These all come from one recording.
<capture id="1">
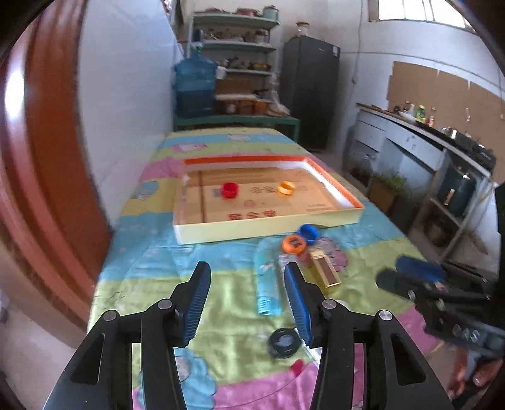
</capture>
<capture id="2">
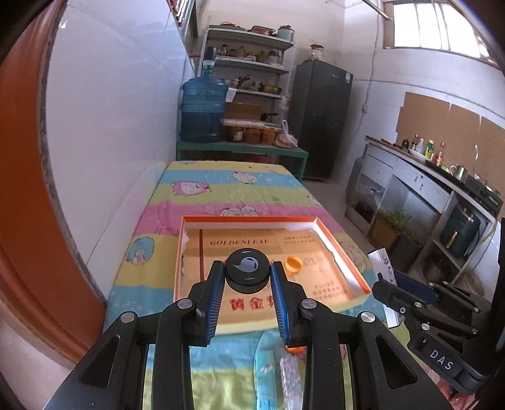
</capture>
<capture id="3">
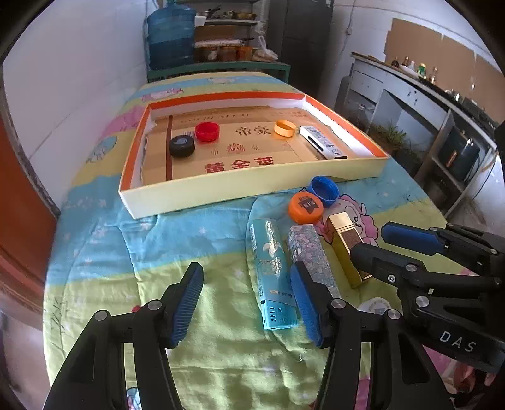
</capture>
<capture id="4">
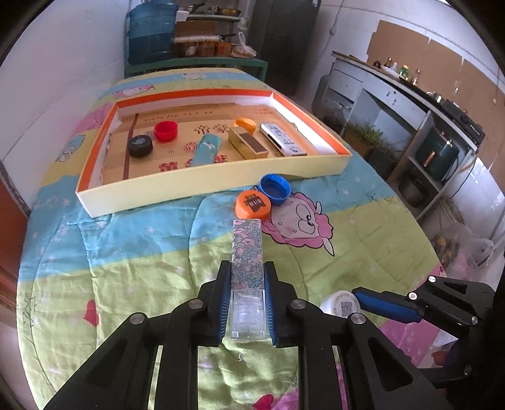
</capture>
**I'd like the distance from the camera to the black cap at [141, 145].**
About 18.3 cm.

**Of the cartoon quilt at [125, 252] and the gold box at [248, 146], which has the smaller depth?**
That's the cartoon quilt.

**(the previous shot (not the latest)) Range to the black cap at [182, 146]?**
Depth: 19.5 cm.

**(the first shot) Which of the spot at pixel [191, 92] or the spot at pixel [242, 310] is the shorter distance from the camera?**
The spot at pixel [242, 310] sits closer.

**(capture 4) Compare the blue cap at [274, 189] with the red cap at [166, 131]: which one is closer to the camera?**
The blue cap, I think.

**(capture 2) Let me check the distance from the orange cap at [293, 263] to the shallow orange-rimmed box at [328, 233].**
Just about 12.2 cm.

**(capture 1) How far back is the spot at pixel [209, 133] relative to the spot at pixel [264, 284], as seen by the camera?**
Something like 52.0 cm.

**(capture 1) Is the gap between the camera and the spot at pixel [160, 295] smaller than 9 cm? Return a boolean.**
false

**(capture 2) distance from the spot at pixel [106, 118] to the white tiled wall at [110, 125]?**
approx 1.9 cm

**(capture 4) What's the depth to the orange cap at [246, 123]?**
Roughly 24.9 cm from the viewpoint.

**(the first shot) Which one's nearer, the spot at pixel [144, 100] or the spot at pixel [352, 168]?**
The spot at pixel [144, 100] is nearer the lens.

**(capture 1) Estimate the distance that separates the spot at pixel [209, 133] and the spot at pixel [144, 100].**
They're about 33.9 cm apart.

